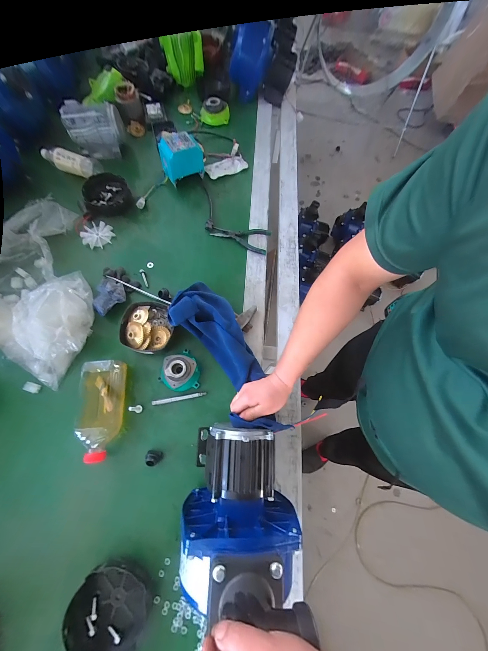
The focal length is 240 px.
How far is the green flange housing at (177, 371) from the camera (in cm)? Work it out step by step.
Edge pixels: (184, 351), (183, 391)
True span: about 10.2 cm
Apparent span = sqrt((184 - 183)^2 + (391 - 351)^2) = 40 px
Depth = focal length * true span / apparent span = 240 * 10.2 / 40 = 61.2 cm
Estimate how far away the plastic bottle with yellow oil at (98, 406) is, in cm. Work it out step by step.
Edge pixels: (106, 360), (94, 464)
True span: about 24.4 cm
Apparent span = sqrt((106 - 94)^2 + (464 - 360)^2) = 105 px
Depth = focal length * true span / apparent span = 240 * 24.4 / 105 = 55.8 cm
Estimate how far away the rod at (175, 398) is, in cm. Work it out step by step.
Edge pixels: (151, 404), (206, 393)
True span: about 14.3 cm
Apparent span = sqrt((206 - 151)^2 + (404 - 393)^2) = 56 px
Depth = focal length * true span / apparent span = 240 * 14.3 / 56 = 61.3 cm
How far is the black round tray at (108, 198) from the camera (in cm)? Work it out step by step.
Edge pixels: (82, 197), (133, 198)
True span: about 17.0 cm
Apparent span = sqrt((133 - 82)^2 + (198 - 197)^2) = 51 px
Depth = focal length * true span / apparent span = 240 * 17.0 / 51 = 80.0 cm
